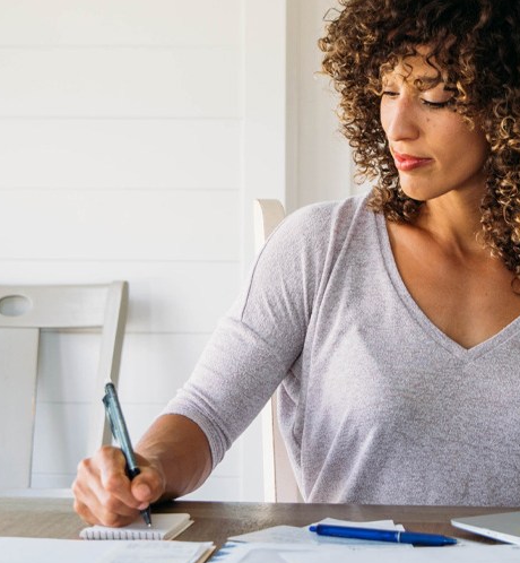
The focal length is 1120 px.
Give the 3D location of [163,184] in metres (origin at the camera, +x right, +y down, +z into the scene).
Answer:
(-0.21, -0.21, 2.38)

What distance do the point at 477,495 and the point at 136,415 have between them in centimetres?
122

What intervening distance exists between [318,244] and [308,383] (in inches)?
7.0

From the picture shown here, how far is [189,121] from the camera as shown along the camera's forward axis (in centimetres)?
237

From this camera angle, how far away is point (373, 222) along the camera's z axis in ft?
4.84

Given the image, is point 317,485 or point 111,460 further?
point 317,485

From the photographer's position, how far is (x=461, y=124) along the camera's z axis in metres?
1.39

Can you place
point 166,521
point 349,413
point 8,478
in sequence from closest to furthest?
point 166,521 → point 349,413 → point 8,478

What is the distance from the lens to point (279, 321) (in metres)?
1.39

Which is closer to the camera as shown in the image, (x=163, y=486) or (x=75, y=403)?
(x=163, y=486)

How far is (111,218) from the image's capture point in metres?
2.38

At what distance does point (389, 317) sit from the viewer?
1.37 m

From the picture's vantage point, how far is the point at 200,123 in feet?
7.76

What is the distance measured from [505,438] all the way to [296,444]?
0.29m

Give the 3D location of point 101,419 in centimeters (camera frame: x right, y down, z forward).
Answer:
(-33, 28, 229)

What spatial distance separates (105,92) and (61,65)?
0.11 meters

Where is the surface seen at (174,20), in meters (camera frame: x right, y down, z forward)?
(-0.18, -0.55, 2.35)

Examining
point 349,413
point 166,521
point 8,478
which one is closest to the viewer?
point 166,521

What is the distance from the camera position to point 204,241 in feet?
7.79

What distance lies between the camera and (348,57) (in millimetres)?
1496

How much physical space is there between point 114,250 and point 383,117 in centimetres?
110

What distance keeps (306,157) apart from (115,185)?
417mm
